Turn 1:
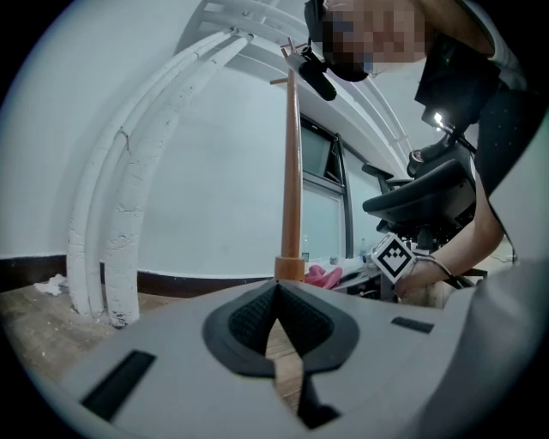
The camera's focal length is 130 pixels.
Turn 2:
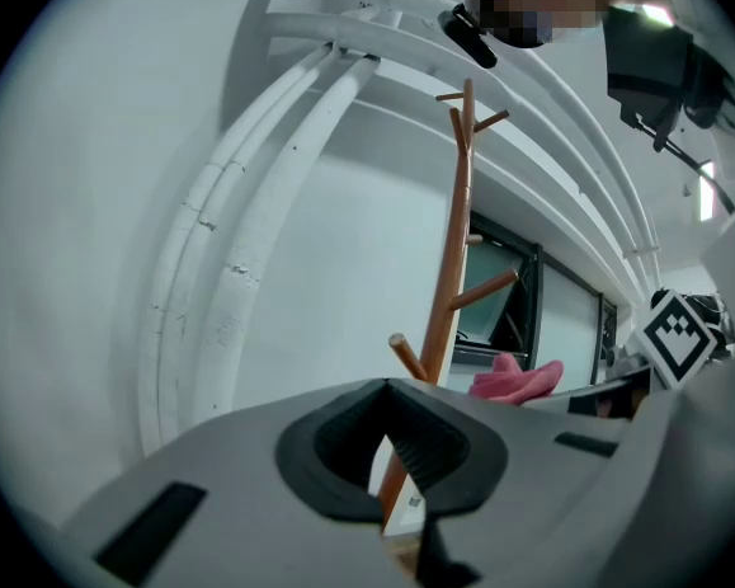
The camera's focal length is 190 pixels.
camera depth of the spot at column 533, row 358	0.981 metres.
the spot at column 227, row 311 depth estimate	0.317 metres.
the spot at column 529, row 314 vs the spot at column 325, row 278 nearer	The spot at column 325, row 278.
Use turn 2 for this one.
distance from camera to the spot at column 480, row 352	0.938 metres.
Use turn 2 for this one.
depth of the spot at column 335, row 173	0.607 metres.
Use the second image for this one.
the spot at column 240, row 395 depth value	0.496 metres.
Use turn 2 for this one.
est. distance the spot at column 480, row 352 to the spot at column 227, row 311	1.116 metres.
